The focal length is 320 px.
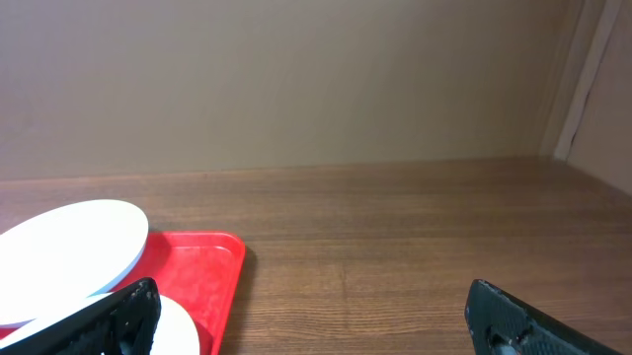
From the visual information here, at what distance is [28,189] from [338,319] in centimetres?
60.3

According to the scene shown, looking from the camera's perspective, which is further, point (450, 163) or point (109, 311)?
point (450, 163)

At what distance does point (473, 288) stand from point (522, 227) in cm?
41.4

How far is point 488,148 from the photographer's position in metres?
0.630

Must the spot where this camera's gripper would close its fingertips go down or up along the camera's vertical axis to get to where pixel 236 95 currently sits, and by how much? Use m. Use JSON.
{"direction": "up", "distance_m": 0.177}

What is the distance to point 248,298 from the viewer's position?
1.081ft

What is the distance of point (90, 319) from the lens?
67 mm

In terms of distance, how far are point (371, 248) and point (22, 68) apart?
0.626m

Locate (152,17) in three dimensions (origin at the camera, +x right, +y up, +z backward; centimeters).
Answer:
(-25.2, 25.0, -49.9)

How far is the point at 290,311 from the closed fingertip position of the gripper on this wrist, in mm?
240

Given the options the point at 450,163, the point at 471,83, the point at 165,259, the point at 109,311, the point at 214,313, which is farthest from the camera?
the point at 450,163

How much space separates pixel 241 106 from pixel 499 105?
474 millimetres

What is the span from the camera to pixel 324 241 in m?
0.412

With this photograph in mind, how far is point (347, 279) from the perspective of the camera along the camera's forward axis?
35.0 centimetres

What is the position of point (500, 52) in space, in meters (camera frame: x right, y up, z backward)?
(0.325, 0.215, -0.551)

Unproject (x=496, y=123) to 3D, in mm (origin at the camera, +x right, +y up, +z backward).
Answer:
(349, 100, -608)

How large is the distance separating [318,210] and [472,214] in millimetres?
222

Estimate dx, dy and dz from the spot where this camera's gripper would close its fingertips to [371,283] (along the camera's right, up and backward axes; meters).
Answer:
(0.063, -0.081, -0.250)

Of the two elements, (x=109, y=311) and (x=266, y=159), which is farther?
(x=266, y=159)

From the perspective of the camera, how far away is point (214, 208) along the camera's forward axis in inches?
19.24

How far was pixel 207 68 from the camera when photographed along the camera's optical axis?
0.538 meters

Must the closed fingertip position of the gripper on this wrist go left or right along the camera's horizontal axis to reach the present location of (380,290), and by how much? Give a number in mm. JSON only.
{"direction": "right", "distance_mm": 71}

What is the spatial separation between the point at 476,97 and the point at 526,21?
13.9cm

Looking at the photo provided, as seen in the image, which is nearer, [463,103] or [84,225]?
[84,225]

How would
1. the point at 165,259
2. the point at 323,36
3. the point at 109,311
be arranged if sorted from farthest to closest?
the point at 323,36 → the point at 165,259 → the point at 109,311

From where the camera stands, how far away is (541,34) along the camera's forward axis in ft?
1.775

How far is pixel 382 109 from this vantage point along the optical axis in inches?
23.05
